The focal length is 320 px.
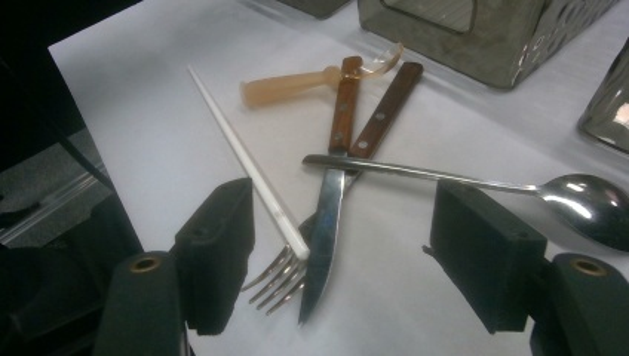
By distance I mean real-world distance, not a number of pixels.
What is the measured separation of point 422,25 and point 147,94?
0.253 m

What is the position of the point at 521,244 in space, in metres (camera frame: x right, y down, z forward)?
(0.043, 0.014, 0.066)

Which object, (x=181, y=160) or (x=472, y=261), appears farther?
(x=181, y=160)

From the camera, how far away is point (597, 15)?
23.2 centimetres

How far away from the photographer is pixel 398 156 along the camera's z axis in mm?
207

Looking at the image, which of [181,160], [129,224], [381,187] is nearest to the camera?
[381,187]

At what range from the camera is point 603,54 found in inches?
8.70

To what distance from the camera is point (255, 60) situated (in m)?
0.306

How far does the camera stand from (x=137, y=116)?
29.2 cm

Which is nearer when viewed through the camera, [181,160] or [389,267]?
[389,267]

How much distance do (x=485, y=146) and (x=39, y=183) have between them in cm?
163.4

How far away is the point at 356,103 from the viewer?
233 mm

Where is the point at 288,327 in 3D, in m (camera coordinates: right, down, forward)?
(-0.013, 0.075, 0.161)

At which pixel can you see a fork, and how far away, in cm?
(278, 279), 17.4 cm

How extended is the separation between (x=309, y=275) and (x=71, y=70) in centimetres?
38.7

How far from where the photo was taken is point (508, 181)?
0.595 ft

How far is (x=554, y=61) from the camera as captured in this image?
22.7 cm

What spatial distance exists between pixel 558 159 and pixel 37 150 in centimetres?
171.6
